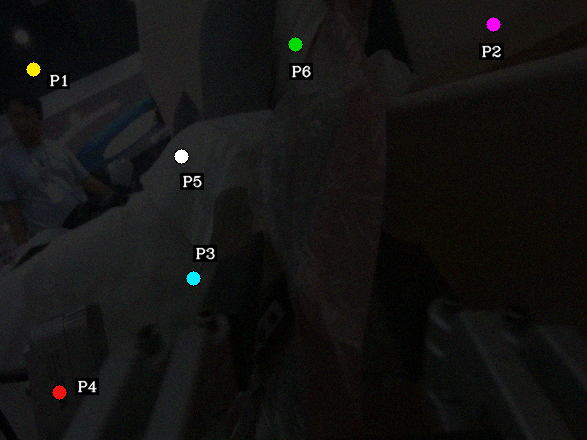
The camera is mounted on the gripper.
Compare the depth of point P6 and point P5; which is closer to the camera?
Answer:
Point P5.
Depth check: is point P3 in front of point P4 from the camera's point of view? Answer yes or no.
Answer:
No.
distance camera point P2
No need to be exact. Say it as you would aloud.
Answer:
Fifty-nine centimetres.
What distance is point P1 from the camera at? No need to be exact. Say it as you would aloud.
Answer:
Three hundred sixty-eight centimetres.
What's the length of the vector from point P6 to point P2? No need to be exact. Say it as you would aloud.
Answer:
Forty-two centimetres.
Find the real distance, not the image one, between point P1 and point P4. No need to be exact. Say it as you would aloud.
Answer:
Four hundred ninety-eight centimetres.
